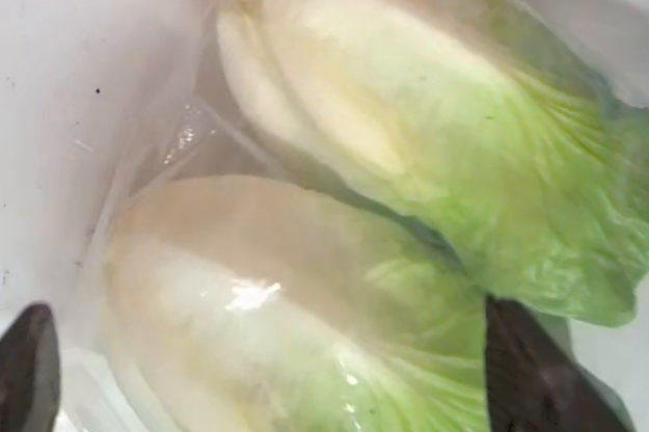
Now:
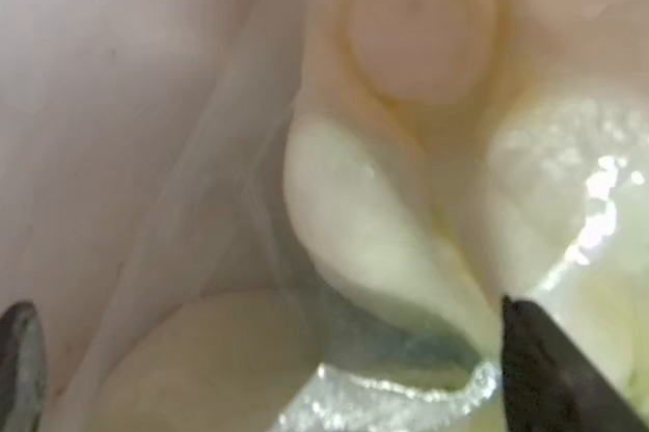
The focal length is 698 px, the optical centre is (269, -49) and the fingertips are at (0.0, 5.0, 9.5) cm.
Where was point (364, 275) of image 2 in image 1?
[273, 128]
